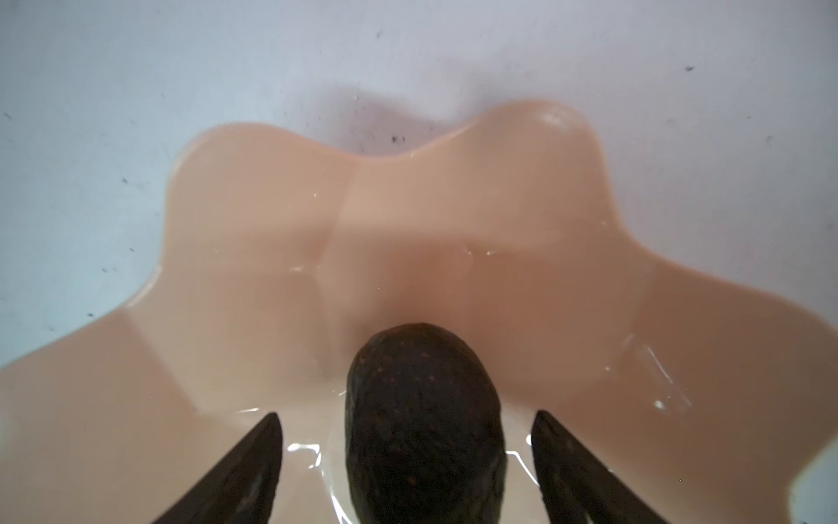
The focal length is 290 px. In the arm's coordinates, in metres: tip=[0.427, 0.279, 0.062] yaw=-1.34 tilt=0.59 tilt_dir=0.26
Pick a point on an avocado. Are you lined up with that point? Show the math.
Avocado: pixel (424, 398)
Going straight down, the gripper lands at: (400, 427)
Offset right in the image ≈ 0.007 m
Offset up in the image ≈ 0.011 m
Image right, in the arm's axes = (cos(yaw), sin(yaw)) = (cos(-1.34), sin(-1.34)) = (0.229, -0.973)
Image up, in the arm's axes = (-sin(yaw), cos(yaw)) = (0.973, 0.229)
Move = offset right × image right + offset up × image up = 0.007 × (0.229, -0.973) + 0.011 × (0.973, 0.229) = (0.012, -0.004) m
Goal = tip + move = (0.427, 0.279) + (0.012, -0.004) = (0.439, 0.275) m
Length of the move = √(0.012² + (-0.004)²) = 0.013 m
Lined up (within 0.02 m)? 0.013 < 0.02, so yes
